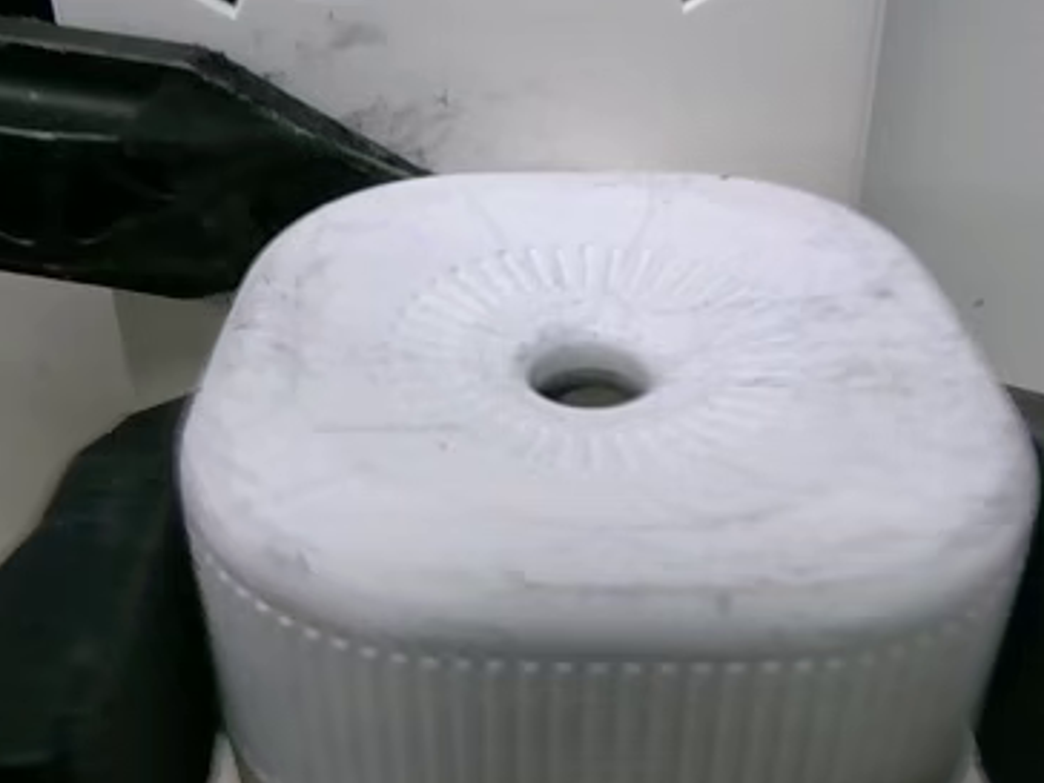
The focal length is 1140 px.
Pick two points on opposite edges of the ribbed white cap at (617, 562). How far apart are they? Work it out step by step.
Real span ≈ 4.9 cm
Endpoints: (199, 562), (1019, 562)
Apparent span = 1019 - 199 = 820 px
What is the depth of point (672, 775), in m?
0.065
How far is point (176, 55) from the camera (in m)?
0.109
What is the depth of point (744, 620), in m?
0.062
